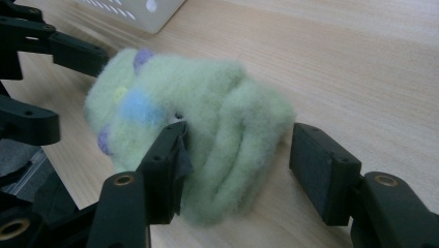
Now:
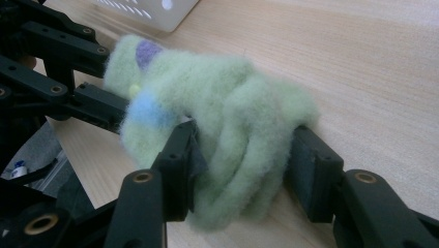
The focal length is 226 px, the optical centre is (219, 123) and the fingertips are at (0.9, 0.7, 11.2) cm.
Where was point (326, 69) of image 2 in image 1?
[301, 73]
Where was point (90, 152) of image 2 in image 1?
[73, 153]
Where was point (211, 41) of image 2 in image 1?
[195, 44]
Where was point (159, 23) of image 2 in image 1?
[143, 24]
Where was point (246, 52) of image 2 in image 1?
[229, 55]
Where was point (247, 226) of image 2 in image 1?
[235, 219]
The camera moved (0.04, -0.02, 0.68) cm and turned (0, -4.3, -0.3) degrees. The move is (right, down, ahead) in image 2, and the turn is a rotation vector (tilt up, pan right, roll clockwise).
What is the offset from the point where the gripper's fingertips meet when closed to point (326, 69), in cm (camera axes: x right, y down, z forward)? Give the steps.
In image 1: (301, 73)
Lens distortion: small
Without the rotation = (301, 73) rotated by (0, 4.3, 0.3) degrees = (321, 72)
Shift in x = 321 - 326 = -5 px, too small to triangulate
Estimated depth: about 12.2 cm
Right of the camera: about 5.9 cm
Down from the camera: about -3.0 cm
Offset = (right, down, depth) - fingertips = (5.9, -3.0, 12.2) - (0.9, 0.7, 11.2) = (5.0, -3.7, 1.0) cm
Between the fingers? no
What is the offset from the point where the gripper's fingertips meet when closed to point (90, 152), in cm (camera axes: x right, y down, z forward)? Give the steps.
In image 1: (73, 153)
Lens distortion: small
Without the rotation = (73, 153) rotated by (0, 4.3, 0.3) degrees = (96, 151)
Shift in x = 96 - 90 = 6 px, too small to triangulate
Estimated depth: about 17.9 cm
Right of the camera = (x - centre x) * depth / focal length = (90 - 219) * 17.9 / 226 = -10.2 cm
Down from the camera = (y - centre y) * depth / focal length = (152 - 123) * 17.9 / 226 = 2.3 cm
Offset = (right, down, depth) - fingertips = (-10.2, 2.3, 17.9) - (0.9, 0.7, 11.2) = (-11.1, 1.6, 6.7) cm
Between the fingers? no
